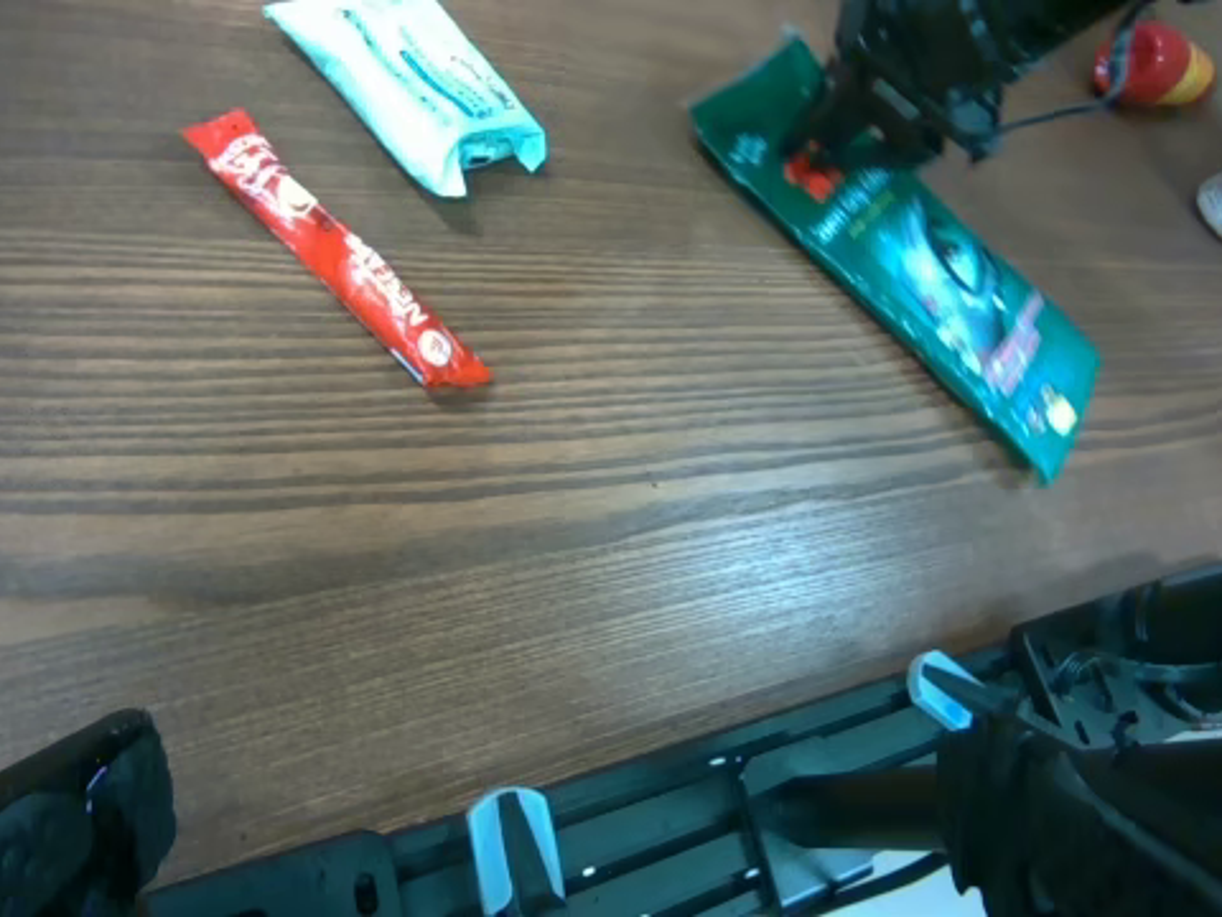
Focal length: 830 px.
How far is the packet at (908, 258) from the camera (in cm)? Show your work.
Real size ≈ 28.7 cm
Endpoints: (738, 80), (1076, 433)
Apparent size = √((1076 - 738)² + (433 - 80)²) = 489 px
Distance = focal length · real size / apparent size = 830 · 28.7 / 489 = 48.7 cm
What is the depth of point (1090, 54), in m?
0.729
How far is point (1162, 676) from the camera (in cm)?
38.8
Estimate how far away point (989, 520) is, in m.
0.440
